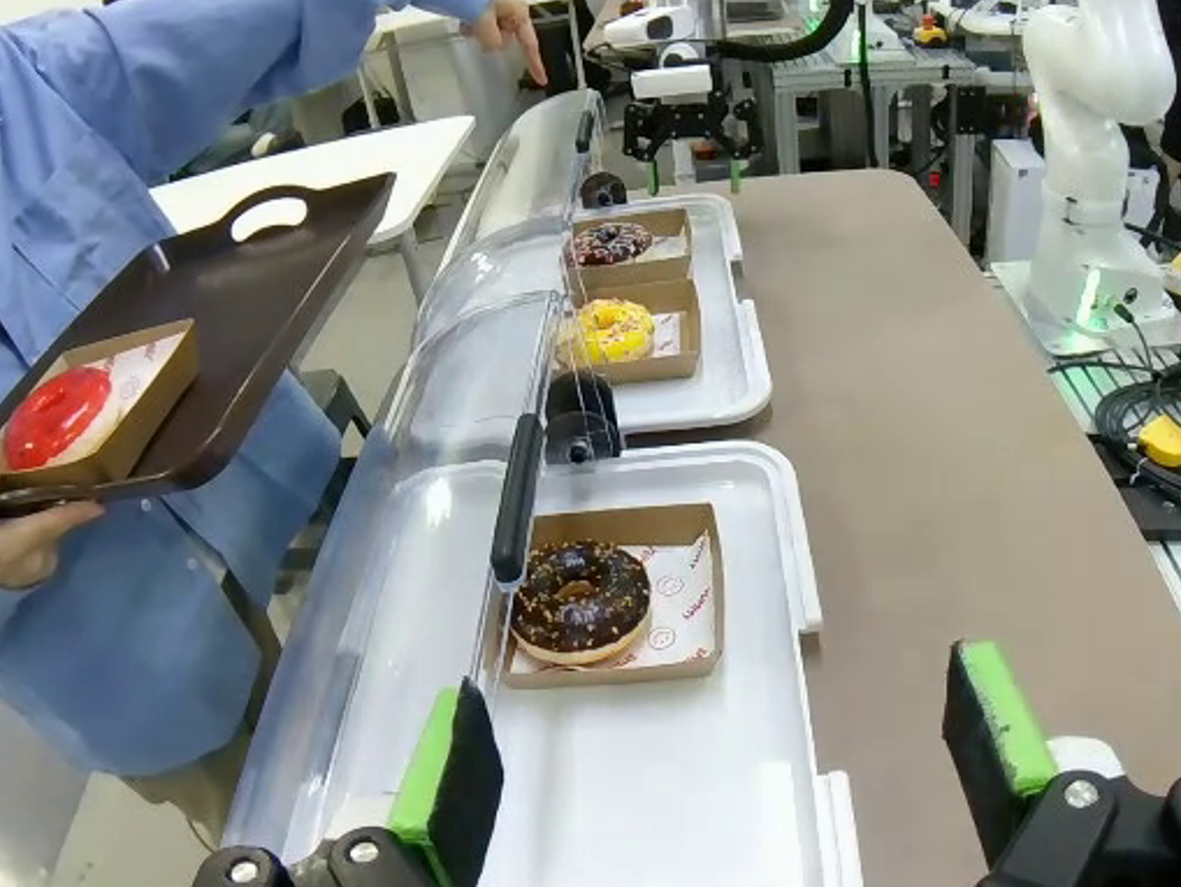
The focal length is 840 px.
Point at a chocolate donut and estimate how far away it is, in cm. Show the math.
Location: (583, 593)
Endpoints: (516, 602), (648, 602)
Span in the image = 648 - 516 = 132 px
Physical span: about 8.2 cm
Distance = focal length * physical span / span in the image = 840 * 8.2 / 132 = 52.2 cm
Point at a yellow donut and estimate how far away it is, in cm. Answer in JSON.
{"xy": [613, 330], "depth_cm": 75.3}
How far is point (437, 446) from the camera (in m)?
0.67
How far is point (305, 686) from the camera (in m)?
0.47
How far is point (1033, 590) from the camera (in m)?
0.51
